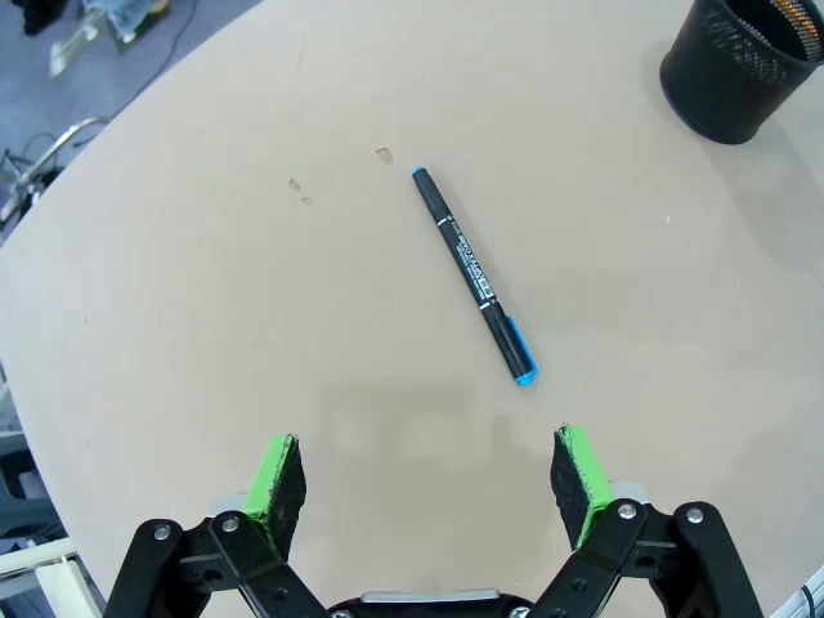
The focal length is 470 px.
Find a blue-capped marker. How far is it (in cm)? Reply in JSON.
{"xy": [502, 325], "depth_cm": 23.7}
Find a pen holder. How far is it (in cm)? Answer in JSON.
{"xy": [739, 57], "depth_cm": 16.5}
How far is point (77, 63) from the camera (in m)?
1.487
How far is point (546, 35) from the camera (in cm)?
25.9
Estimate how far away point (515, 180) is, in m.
0.253
